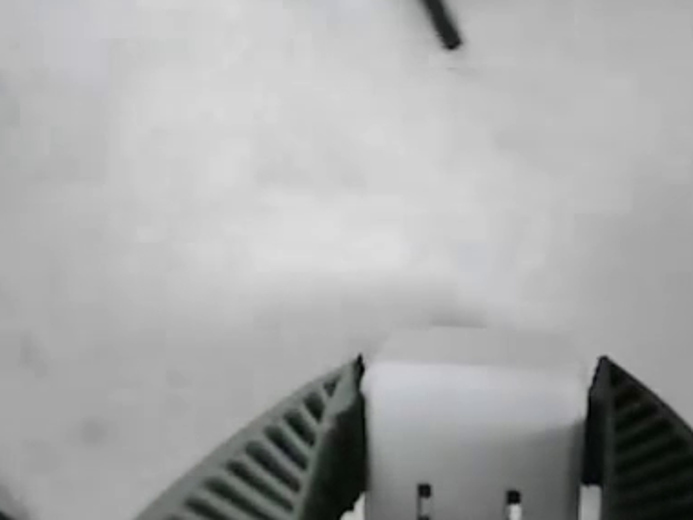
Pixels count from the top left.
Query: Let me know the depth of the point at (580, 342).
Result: approximately 15.9 cm
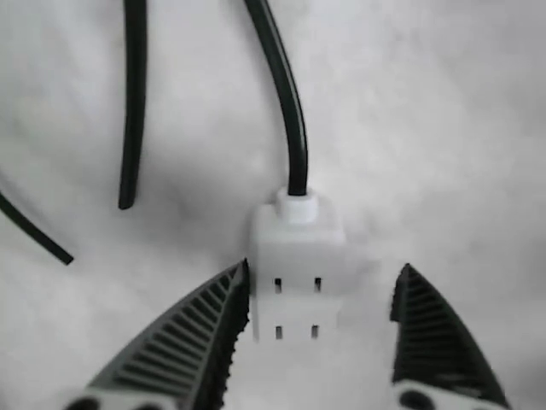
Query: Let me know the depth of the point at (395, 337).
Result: approximately 16.6 cm
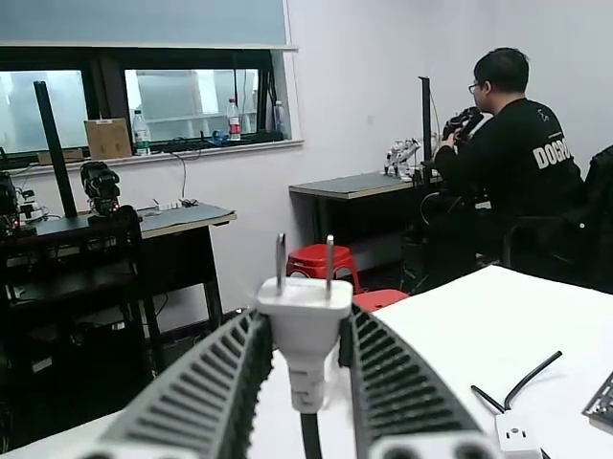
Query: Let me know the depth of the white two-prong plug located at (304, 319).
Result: approximately 11.7 cm
